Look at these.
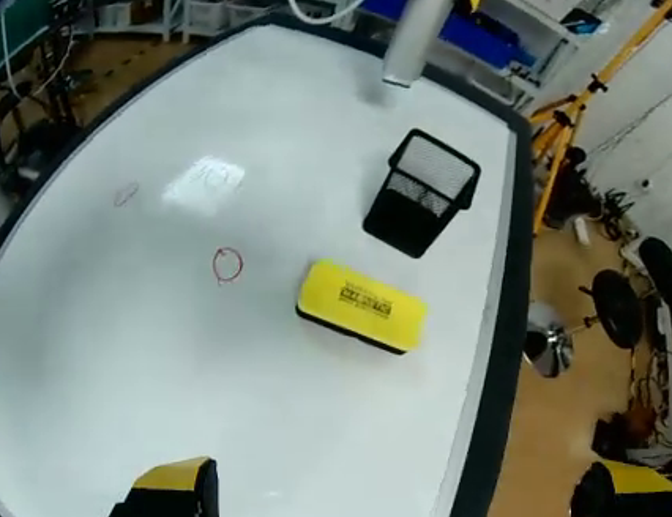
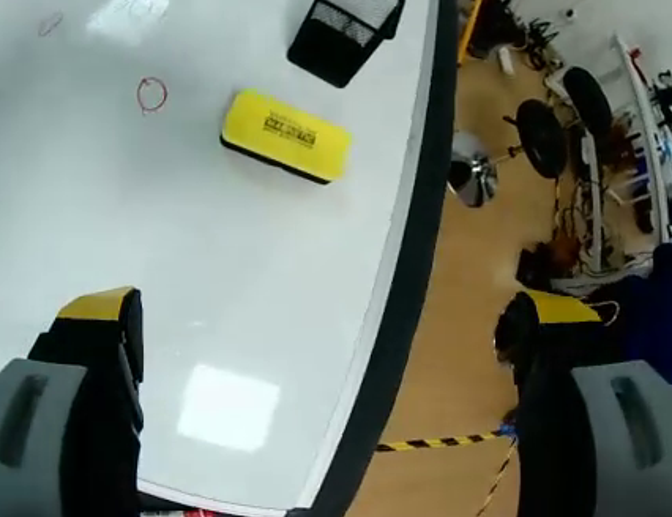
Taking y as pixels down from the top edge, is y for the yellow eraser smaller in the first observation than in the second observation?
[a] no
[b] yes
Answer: a
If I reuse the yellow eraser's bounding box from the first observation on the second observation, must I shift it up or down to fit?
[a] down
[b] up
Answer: b
